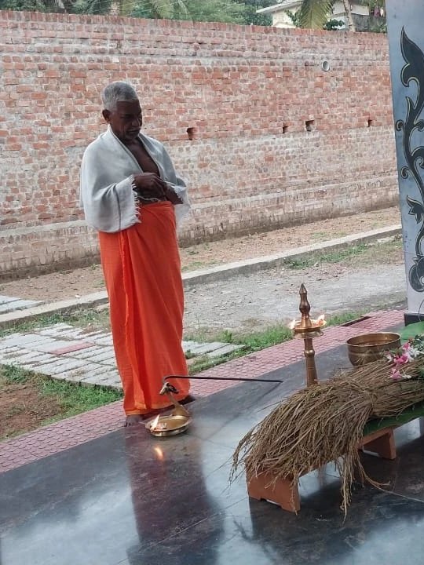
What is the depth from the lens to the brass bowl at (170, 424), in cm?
396.7
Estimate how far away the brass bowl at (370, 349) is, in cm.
395.7
